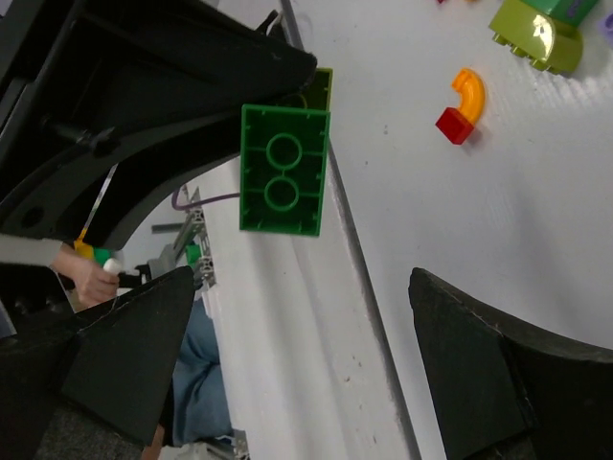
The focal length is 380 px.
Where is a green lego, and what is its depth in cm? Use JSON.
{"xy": [283, 141], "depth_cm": 14.3}
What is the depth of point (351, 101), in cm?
39.6
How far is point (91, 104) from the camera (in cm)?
13.4
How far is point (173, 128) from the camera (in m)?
0.136
